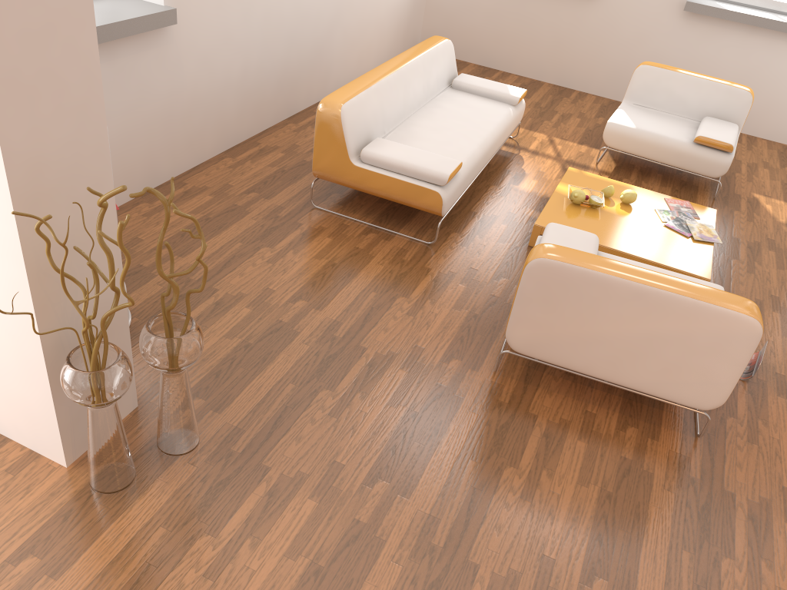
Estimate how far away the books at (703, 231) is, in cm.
415.7
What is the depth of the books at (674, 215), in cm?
429.6
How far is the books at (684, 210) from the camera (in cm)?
442.4
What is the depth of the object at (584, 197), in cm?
429.1
